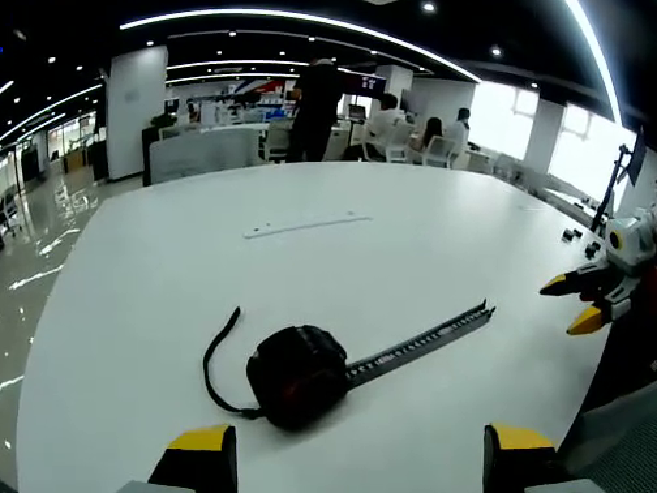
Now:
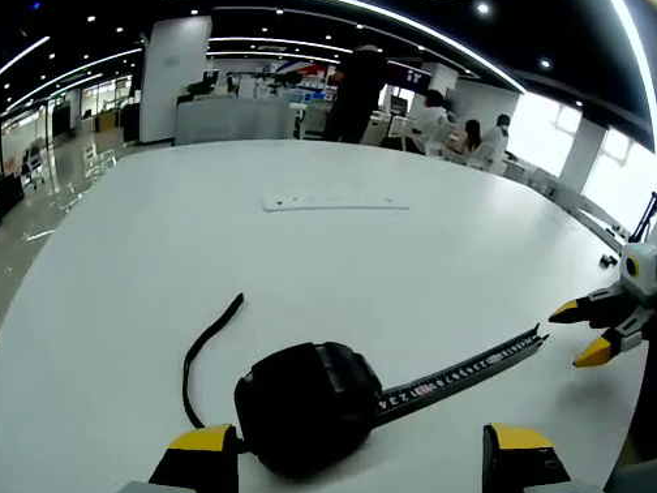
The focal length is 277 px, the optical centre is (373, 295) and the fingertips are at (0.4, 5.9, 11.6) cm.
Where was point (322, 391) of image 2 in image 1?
[305, 359]
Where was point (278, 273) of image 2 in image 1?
[265, 288]
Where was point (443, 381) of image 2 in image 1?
[401, 352]
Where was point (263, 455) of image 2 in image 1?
[270, 415]
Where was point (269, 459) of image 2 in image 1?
[274, 418]
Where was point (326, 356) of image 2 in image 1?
[304, 333]
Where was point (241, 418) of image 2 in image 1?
[253, 388]
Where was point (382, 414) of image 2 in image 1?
[353, 378]
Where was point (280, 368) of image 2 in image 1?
[277, 344]
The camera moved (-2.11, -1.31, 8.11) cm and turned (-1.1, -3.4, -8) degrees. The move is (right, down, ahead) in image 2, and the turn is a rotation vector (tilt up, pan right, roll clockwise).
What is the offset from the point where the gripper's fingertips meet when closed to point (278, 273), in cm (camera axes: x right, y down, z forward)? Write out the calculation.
Same point in image 1: (265, 288)
Lens distortion: small
Corrected for the turn = (265, 288) rotated by (1.1, 3.4, 8) degrees = (286, 269)
Parallax in x = 286 - 278 = 8 px, too small to triangulate
Estimated depth ≈ 31.0 cm
Right of the camera ≈ -11.1 cm
Down from the camera ≈ -2.6 cm
Offset = (right, down, depth) - fingertips = (-11.1, -2.6, 31.0) - (0.4, 5.9, 11.6) = (-11.5, -8.5, 19.4) cm
Is that point where the fingertips would close? no
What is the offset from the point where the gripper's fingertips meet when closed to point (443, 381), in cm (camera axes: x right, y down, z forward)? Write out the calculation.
Same point in image 1: (401, 352)
Lens distortion: too large to triangulate
Estimated depth ≈ 24.3 cm
Right of the camera ≈ 6.6 cm
Down from the camera ≈ 8.0 cm
Offset = (right, down, depth) - fingertips = (6.6, 8.0, 24.3) - (0.4, 5.9, 11.6) = (6.2, 2.1, 12.7) cm
Is that point where the fingertips would close? no
